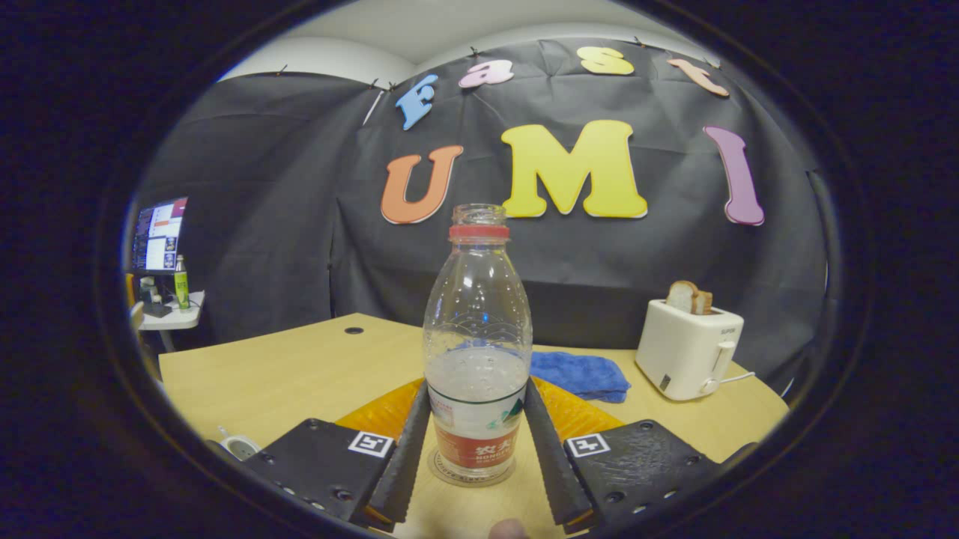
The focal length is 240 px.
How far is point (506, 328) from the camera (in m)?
0.11
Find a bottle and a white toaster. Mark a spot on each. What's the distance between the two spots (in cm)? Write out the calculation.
Bottle: pixel (477, 328), depth ≈ 10.5 cm
White toaster: pixel (674, 332), depth ≈ 28.7 cm
Difference across the image ≈ 33.0 cm
Depth difference = 28.7 − 10.5 = 18.2 cm
Distance = √(difference across the image² + depth difference²) = √(33.0² + 18.2²) = 37.7 cm
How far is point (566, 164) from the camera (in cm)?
48.5
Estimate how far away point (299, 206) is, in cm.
69.1
